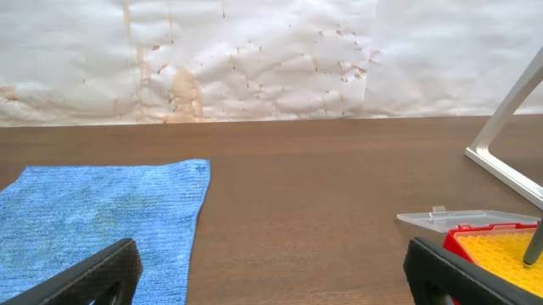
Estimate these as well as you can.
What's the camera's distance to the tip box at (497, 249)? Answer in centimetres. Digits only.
23.1

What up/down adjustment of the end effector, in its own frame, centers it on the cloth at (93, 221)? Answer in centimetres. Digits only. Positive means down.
15.3

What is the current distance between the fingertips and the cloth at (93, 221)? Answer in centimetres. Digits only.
32.9

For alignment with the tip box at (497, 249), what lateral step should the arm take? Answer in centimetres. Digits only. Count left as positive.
-18.9

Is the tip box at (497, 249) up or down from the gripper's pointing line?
down

